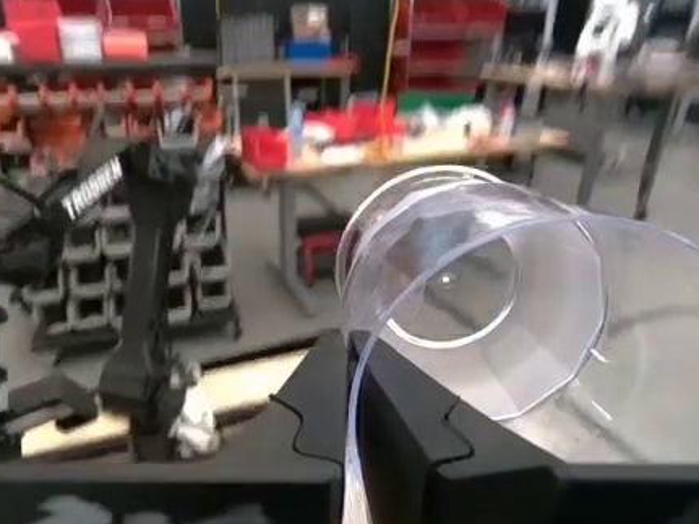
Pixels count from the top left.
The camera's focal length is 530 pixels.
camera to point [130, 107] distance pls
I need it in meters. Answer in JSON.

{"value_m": 1.94}

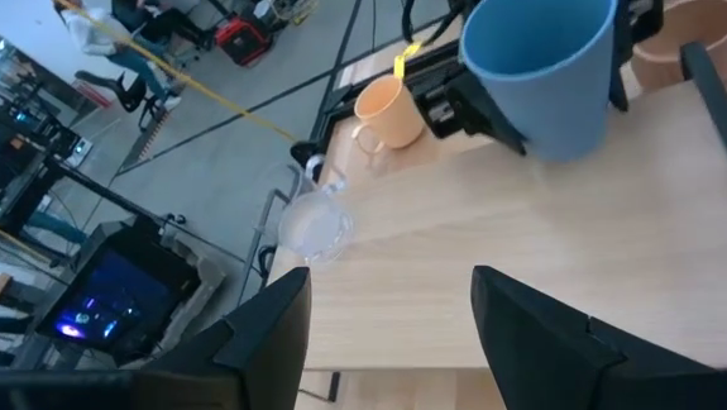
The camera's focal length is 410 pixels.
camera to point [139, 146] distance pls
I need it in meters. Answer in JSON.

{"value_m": 4.41}

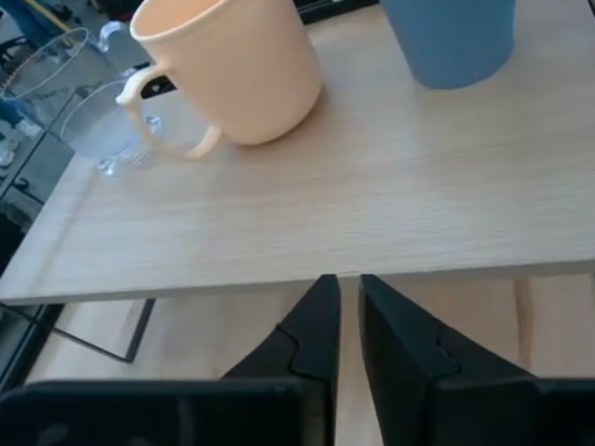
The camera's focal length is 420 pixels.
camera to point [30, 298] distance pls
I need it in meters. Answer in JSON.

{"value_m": 0.29}

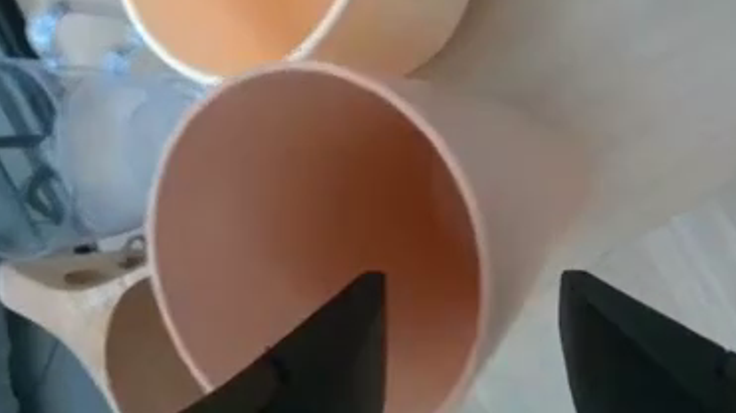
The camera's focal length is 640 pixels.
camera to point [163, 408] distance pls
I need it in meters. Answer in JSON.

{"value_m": 0.26}

